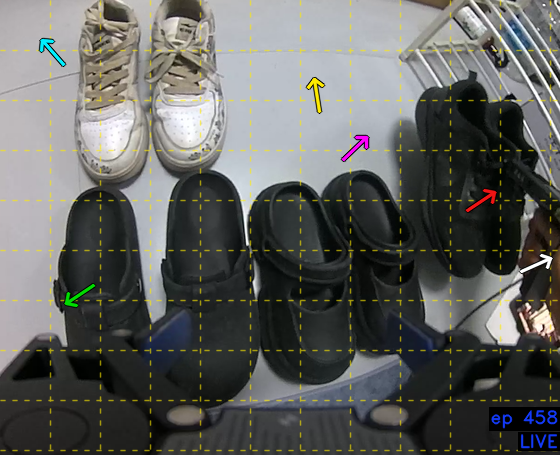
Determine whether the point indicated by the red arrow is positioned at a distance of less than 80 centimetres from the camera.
Yes.
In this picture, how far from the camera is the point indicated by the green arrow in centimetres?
32.1 centimetres.
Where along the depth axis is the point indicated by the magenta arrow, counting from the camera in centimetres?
56.5 centimetres.
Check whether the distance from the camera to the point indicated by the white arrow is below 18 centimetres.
No.
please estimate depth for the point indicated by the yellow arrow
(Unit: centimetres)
56.7 centimetres.
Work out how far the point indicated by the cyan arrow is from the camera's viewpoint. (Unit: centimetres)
45.6 centimetres.
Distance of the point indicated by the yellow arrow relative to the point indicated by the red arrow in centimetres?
35.2 centimetres.
